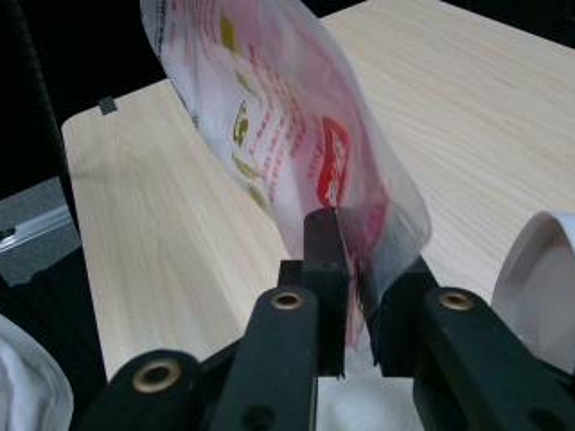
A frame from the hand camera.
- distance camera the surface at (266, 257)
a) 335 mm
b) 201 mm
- a
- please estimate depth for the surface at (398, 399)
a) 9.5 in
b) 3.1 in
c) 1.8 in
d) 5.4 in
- a
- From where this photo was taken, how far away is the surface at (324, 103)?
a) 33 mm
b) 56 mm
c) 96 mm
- c
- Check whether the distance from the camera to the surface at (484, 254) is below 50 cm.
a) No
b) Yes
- b
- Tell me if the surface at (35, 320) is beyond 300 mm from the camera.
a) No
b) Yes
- b
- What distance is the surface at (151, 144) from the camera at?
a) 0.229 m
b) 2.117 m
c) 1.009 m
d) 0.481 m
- d
